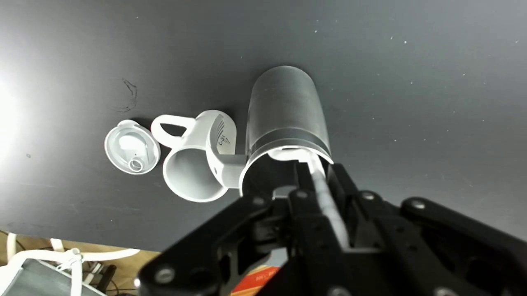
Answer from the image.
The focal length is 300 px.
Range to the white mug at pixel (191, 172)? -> approximately 41.8 cm
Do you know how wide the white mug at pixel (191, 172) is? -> approximately 9.7 cm
